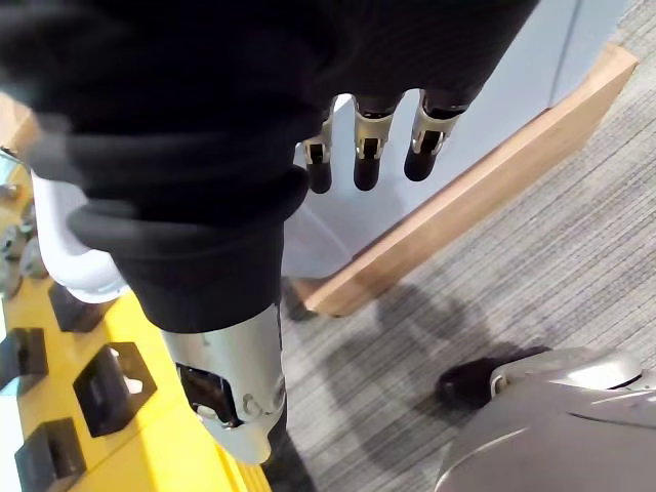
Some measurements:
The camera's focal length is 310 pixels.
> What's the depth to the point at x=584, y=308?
47.9 centimeters
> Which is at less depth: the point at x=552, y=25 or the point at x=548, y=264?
the point at x=552, y=25
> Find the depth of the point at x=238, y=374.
8.1 centimeters
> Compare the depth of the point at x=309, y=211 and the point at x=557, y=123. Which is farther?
the point at x=557, y=123
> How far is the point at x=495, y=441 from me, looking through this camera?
21.9 centimeters
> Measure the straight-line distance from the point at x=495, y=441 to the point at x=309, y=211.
21.6 centimeters
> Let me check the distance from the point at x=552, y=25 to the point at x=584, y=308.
42.6 centimeters
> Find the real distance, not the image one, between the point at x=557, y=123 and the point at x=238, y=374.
47.4 centimeters
